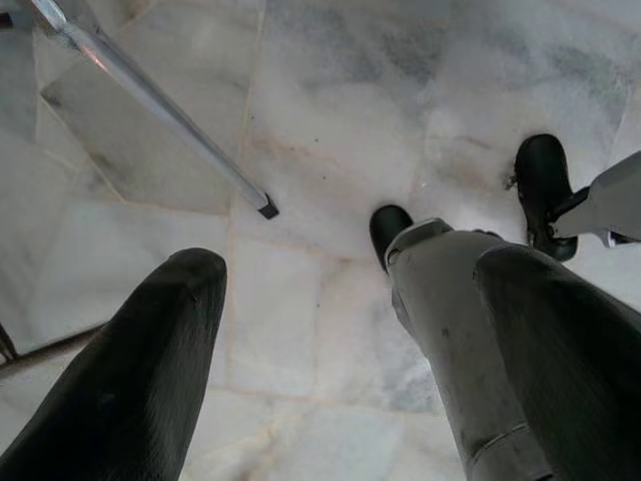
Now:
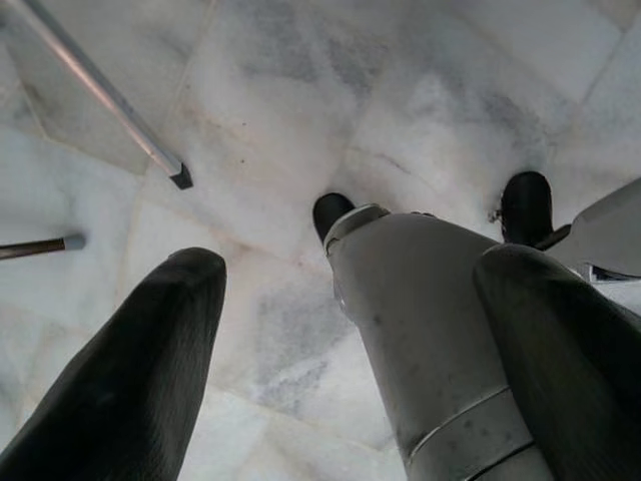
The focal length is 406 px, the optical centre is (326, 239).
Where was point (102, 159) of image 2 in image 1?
[184, 209]
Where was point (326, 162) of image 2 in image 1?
[406, 158]
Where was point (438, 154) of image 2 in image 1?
[515, 122]
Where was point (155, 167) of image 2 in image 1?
[239, 204]
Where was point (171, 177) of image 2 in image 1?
[259, 210]
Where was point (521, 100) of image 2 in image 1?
[588, 47]
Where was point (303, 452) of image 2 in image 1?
[445, 446]
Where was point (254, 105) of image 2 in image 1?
[323, 119]
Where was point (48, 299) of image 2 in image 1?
hidden
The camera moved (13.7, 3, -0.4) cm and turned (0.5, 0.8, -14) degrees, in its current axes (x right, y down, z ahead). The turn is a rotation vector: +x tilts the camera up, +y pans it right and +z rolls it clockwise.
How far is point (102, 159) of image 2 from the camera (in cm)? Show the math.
Same point in image 1: (184, 209)
Lens distortion: small
With the camera's turn undone = (184, 209) rotated by (-0.5, -0.8, 14) degrees = (189, 178)
Disparity in x = 189 − 102 = 87 px
Pixels from centre = 189 − 326 = -137 px
Depth = (focal length × move right − pixels from centre × move ahead) / disparity = (406 × 13.7 − (-137) × (-0.4)) / 87 = (5562.2 − 54.8) / 87 = 5507.4 / 87 = 63.3 cm
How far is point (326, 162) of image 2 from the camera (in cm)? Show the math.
Same point in image 1: (406, 158)
Lens distortion: small
With the camera's turn undone = (406, 158) rotated by (-0.5, -0.8, 14) degrees = (417, 183)
Disparity in x = 417 − 326 = 91 px
Pixels from centre = 417 − 326 = 91 px
Depth = (focal length × move right − pixels from centre × move ahead) / disparity = (406 × 13.7 − 91 × (-0.4)) / 91 = (5562.2 − (-36.4)) / 91 = 5598.6 / 91 = 61.5 cm
